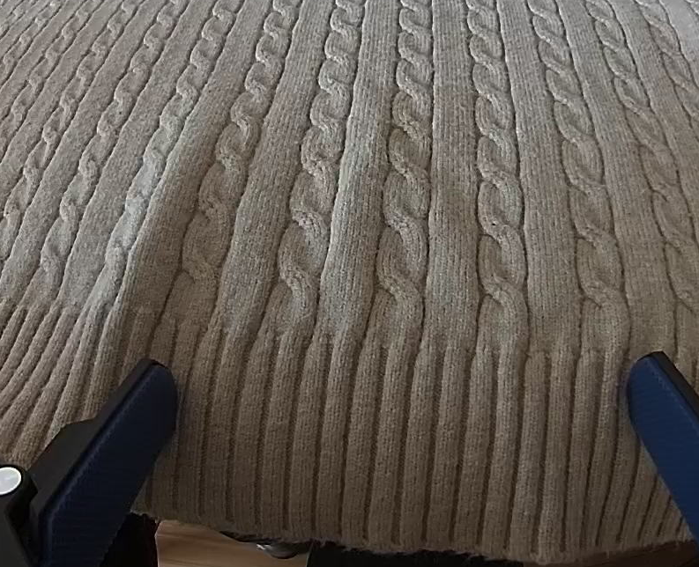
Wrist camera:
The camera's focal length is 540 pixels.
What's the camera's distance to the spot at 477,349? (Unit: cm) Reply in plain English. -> The distance from the camera to the spot at 477,349 is 11.7 cm.
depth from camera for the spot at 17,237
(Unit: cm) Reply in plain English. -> The spot at 17,237 sits 14.5 cm from the camera.
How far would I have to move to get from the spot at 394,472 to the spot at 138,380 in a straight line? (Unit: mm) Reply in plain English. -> The 3D distance between the spot at 394,472 and the spot at 138,380 comes to 56 mm.
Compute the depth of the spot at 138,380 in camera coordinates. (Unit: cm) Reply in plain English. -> The z-distance from the camera to the spot at 138,380 is 10.5 cm.
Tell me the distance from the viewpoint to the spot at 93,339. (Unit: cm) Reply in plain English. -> Measured from the camera, the spot at 93,339 is 12.3 cm away.
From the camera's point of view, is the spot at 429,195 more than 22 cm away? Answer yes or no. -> no
